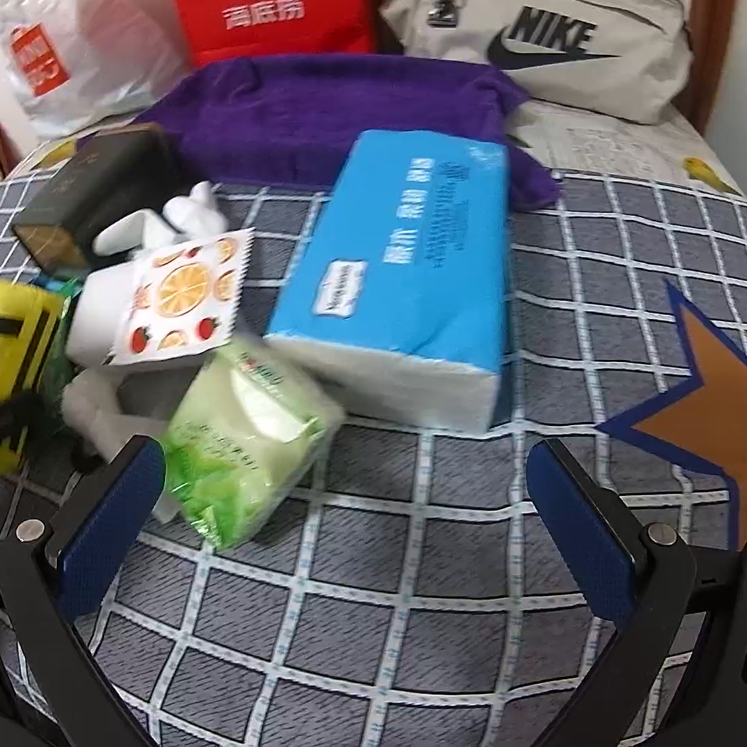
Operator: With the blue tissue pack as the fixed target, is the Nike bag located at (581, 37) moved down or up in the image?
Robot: down
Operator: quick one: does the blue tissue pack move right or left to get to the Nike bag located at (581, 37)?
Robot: right
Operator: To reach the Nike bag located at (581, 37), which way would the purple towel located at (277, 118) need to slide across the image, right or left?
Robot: right
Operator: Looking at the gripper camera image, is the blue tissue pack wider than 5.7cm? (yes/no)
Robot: yes
